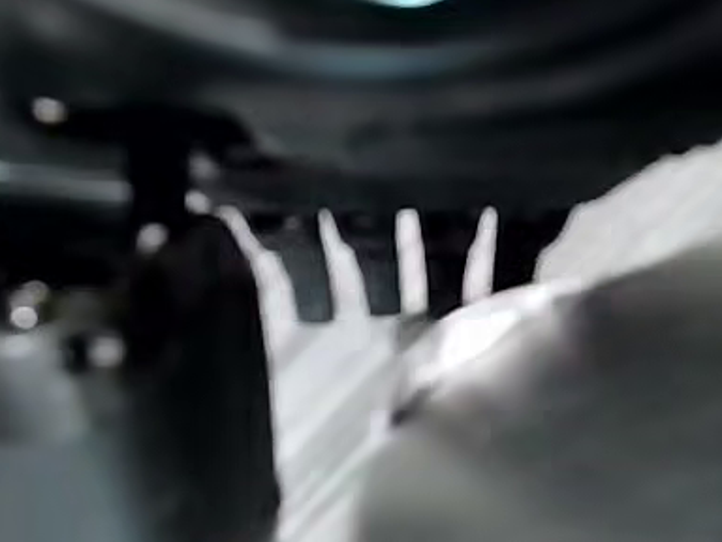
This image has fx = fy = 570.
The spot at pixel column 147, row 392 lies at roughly 72 mm from the camera.
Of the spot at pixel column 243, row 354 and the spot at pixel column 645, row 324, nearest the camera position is the spot at pixel column 243, row 354.
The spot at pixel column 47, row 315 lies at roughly 66 mm from the camera.
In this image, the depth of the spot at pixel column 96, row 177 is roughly 68 mm.
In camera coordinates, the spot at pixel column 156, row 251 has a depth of 73 mm.
